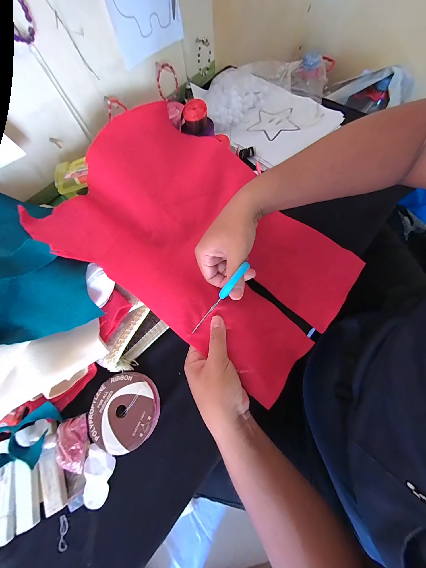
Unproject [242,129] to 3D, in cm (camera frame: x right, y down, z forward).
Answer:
(6.8, -36.2, 46.0)

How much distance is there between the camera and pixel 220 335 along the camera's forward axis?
0.828 feet

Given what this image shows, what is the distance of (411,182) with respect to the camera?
0.250 meters

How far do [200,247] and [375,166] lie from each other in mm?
230

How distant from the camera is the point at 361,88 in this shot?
1.939 ft

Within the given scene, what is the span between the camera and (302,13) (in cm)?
63.8

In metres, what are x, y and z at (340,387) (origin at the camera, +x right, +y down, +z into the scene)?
(0.193, 0.156, 0.297)

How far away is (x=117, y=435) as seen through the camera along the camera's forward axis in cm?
27.0

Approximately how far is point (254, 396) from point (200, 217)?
0.287 metres

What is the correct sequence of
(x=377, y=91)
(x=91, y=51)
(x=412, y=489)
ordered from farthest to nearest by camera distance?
(x=377, y=91) > (x=91, y=51) > (x=412, y=489)

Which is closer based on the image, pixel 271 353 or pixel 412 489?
pixel 412 489

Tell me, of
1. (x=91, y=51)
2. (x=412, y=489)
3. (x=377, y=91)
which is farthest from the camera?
(x=377, y=91)

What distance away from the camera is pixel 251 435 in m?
0.221

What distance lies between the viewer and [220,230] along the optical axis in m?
0.245

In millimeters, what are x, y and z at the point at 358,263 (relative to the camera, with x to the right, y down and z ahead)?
(244, -34, 329)

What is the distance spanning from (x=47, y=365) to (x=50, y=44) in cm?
47.1

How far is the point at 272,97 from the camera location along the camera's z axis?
0.469 meters

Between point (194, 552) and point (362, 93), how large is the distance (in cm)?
150.1

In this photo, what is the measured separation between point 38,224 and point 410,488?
0.514 meters

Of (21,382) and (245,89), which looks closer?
(21,382)

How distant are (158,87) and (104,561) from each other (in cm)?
79.0

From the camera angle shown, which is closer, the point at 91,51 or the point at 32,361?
the point at 32,361

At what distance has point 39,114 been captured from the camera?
33.5cm
